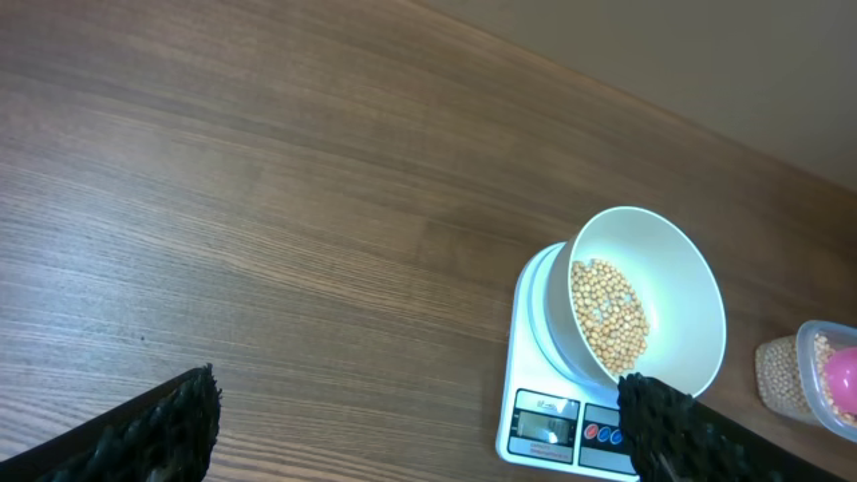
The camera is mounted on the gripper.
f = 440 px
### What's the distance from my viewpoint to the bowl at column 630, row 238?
41.7 centimeters

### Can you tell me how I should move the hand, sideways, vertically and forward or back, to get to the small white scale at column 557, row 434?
Right by 11.4 centimeters, then down by 25.2 centimeters, then forward by 20.1 centimeters

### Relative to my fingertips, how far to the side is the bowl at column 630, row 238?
Right by 19.2 centimeters

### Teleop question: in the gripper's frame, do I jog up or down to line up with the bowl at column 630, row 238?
Down

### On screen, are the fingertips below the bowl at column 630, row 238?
Yes

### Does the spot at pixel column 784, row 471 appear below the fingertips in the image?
Yes

